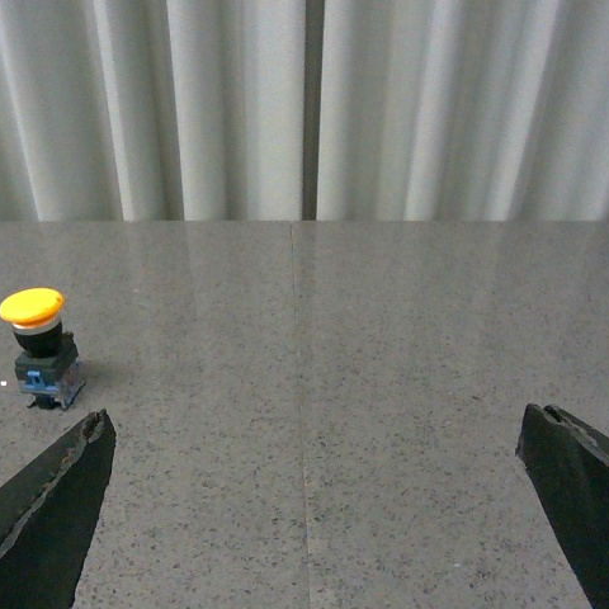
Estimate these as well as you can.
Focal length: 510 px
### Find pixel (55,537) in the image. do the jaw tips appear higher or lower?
higher

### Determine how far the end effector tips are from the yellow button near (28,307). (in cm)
26.5 centimetres

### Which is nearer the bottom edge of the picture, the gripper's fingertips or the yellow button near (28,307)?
the gripper's fingertips

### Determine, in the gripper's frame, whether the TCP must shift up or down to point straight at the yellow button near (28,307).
down

